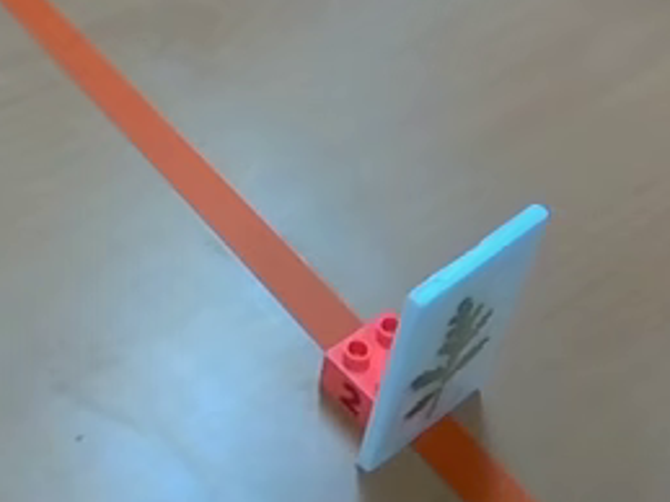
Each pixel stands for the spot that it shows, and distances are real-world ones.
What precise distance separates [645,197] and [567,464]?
133 mm

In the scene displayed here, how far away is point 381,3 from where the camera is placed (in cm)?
49.0

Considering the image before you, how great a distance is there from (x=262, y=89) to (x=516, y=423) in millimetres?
182

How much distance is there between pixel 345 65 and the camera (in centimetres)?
45.8

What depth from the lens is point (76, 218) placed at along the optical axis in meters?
0.386

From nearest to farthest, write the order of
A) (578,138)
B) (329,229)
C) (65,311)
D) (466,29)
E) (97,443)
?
(97,443), (65,311), (329,229), (578,138), (466,29)

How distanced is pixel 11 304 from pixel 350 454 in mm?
132

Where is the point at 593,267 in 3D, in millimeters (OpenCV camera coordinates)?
(98, 6, 403)

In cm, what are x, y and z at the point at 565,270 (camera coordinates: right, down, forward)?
(8.7, 0.7, 40.0)

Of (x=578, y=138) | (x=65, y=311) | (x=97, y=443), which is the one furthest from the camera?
(x=578, y=138)

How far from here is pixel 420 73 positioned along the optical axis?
462 millimetres

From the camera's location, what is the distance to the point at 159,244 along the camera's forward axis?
1.255 feet

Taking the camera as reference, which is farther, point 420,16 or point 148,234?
point 420,16

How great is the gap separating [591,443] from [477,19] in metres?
0.223

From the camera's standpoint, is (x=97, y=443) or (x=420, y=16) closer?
(x=97, y=443)

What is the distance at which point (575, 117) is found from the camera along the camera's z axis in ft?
1.491

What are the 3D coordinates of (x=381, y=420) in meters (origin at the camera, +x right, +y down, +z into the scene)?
(0.014, 0.052, 0.316)

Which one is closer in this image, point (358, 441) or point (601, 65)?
point (358, 441)

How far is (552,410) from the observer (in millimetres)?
359

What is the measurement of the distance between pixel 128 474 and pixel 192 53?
20.7 cm

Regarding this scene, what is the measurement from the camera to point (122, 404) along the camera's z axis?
1.111 ft

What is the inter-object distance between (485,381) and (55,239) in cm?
16.6

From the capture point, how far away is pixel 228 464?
0.330m
